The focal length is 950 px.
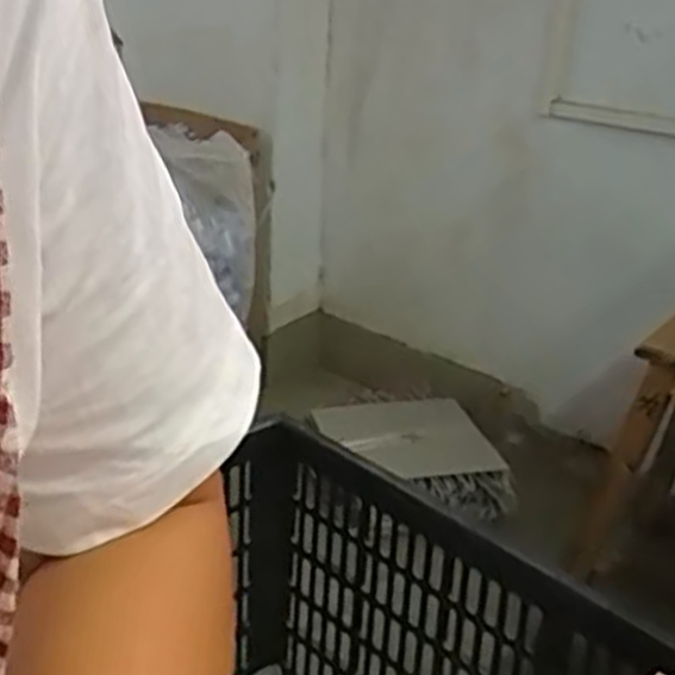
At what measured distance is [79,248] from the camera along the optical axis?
27.7 centimetres

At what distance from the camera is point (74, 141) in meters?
0.263

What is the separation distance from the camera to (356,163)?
1.986 meters

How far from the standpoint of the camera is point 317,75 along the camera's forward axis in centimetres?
196.0

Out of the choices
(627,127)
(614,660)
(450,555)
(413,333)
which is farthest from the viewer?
(413,333)

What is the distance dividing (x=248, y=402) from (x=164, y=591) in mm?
70

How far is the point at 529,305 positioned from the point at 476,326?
13.5 centimetres

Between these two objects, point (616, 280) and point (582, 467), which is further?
point (582, 467)

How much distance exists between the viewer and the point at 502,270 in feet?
5.942

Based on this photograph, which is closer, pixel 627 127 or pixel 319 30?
pixel 627 127

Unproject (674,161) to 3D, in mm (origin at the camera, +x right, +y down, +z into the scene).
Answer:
(515, -274, 1476)

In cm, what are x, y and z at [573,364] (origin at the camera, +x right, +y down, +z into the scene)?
(41.3, 4.3, 172.4)

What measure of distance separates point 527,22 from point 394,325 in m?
0.677

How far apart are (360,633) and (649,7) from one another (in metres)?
1.013

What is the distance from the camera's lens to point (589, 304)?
166.3cm

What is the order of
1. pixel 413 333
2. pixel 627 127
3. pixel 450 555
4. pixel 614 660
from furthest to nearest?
pixel 413 333 → pixel 627 127 → pixel 450 555 → pixel 614 660

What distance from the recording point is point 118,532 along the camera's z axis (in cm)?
32.7

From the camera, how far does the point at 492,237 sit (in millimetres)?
1812

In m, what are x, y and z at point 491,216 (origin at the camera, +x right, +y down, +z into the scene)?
(0.289, -0.233, 1.805)

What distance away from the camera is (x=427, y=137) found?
186.4 centimetres

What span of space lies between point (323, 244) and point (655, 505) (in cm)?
82.8

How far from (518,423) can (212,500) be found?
5.031 ft
